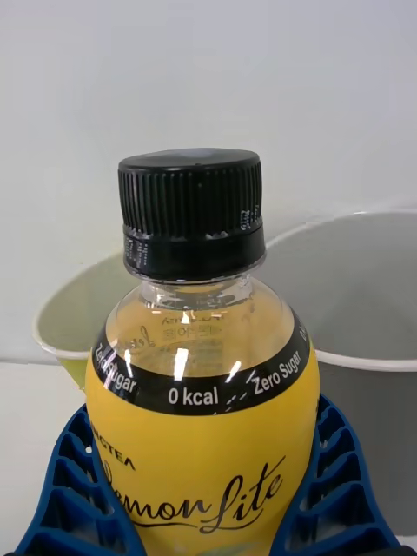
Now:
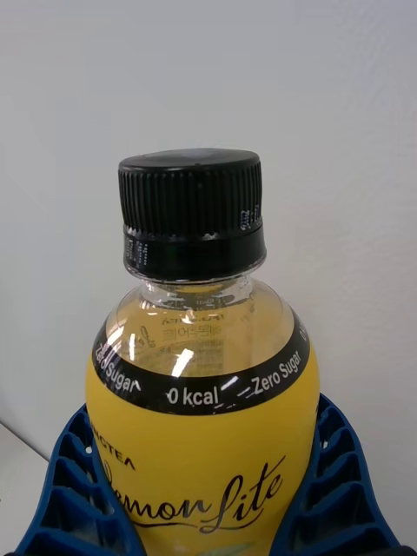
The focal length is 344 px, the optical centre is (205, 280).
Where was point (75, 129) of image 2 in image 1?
out of view
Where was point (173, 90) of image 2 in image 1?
out of view
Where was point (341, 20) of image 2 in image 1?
out of view
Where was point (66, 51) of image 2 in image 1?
out of view
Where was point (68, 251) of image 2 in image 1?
out of view
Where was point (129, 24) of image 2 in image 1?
out of view
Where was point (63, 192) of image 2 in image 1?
out of view
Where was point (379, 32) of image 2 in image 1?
out of view
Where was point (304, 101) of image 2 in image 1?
out of view
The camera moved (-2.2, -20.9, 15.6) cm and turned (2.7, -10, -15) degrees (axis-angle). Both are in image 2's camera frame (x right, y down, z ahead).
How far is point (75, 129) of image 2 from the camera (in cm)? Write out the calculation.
Same point in image 1: out of view, so can't triangulate
Estimated depth: about 25.7 cm
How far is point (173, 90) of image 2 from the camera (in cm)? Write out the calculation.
Same point in image 1: out of view, so can't triangulate
Estimated depth: about 20.9 cm
